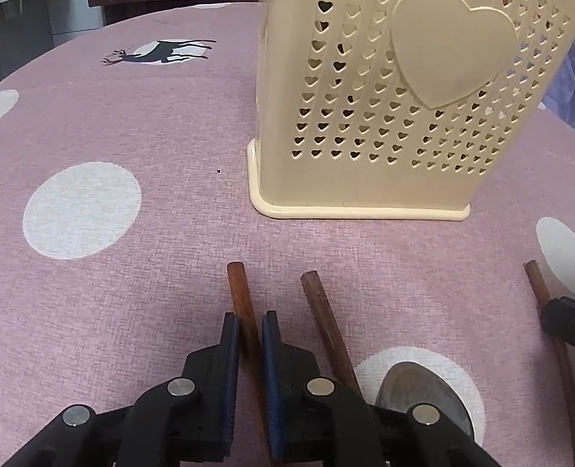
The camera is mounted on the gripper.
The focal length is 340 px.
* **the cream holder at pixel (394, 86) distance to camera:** 11 cm
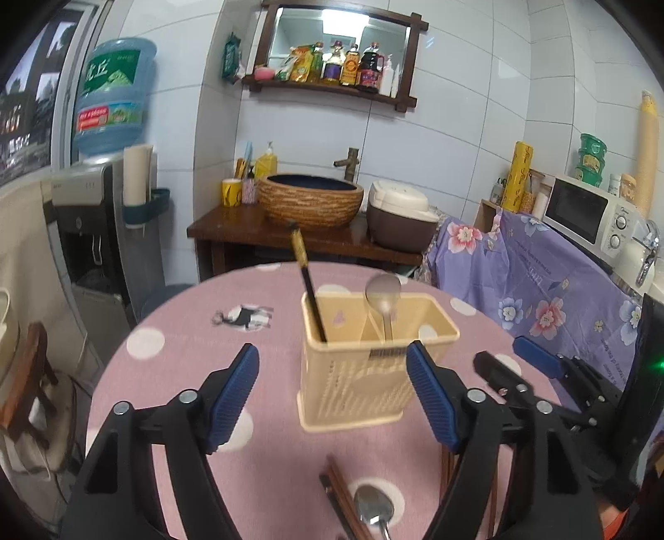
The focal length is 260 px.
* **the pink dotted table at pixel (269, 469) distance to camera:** 21 cm
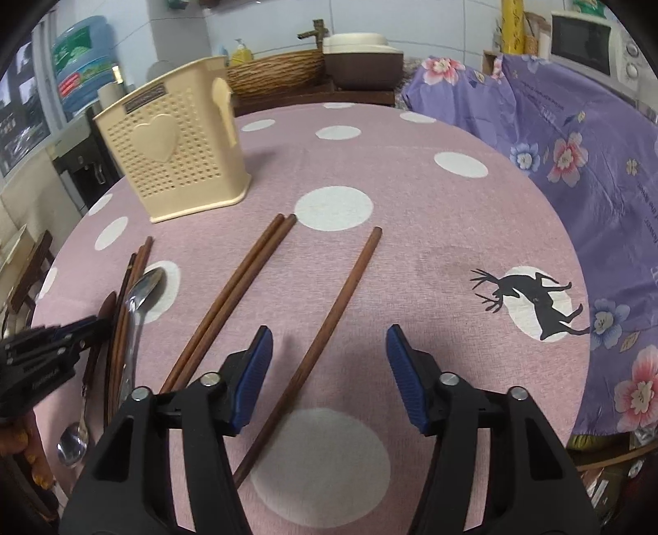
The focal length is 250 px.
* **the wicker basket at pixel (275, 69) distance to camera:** 59 cm
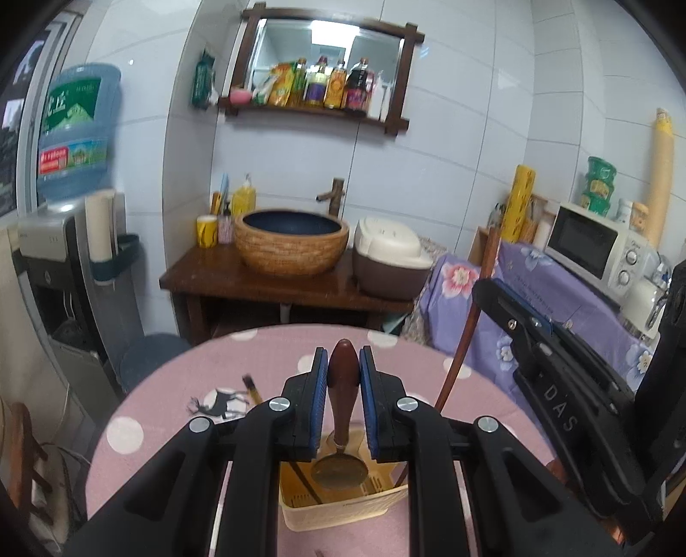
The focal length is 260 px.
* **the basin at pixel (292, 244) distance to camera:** 69 cm
